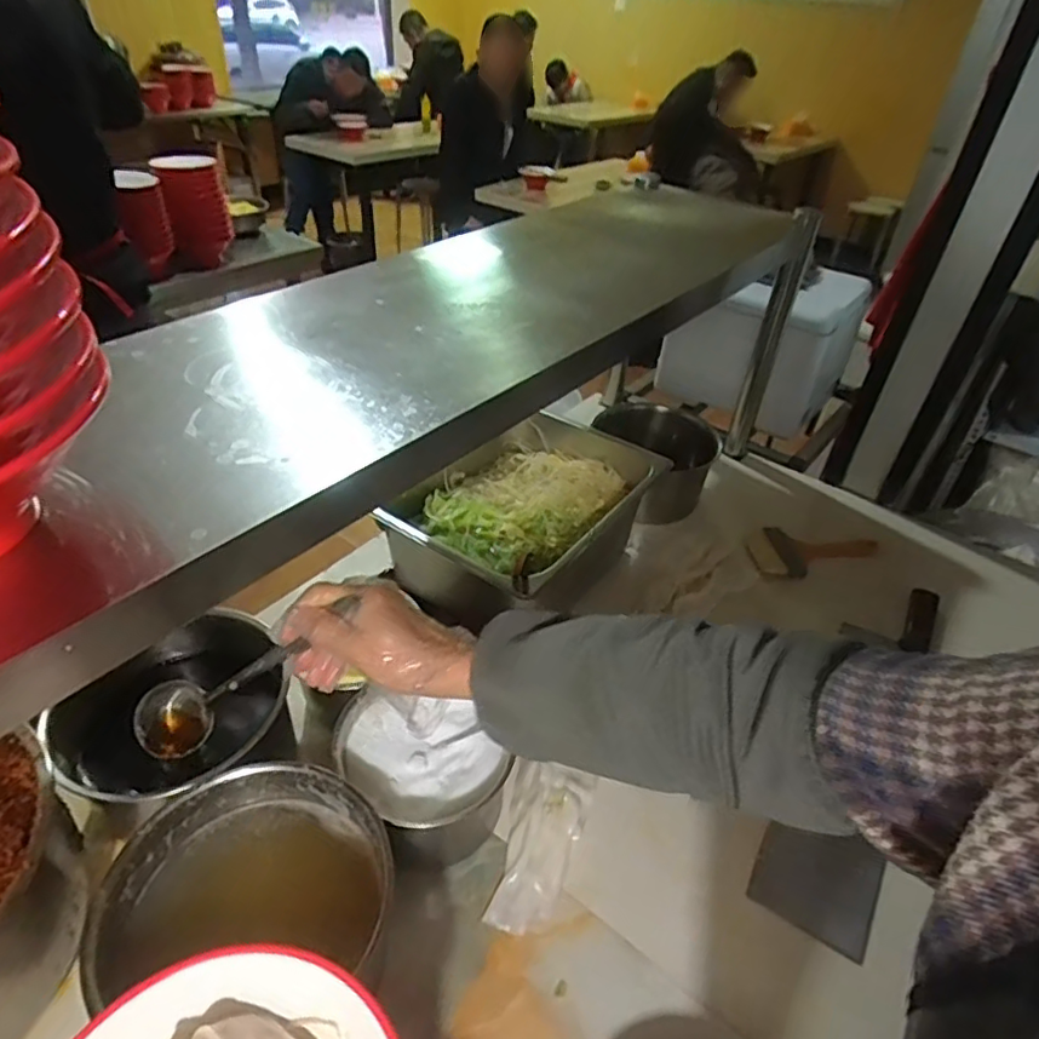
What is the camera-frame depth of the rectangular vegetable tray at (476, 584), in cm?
87.6
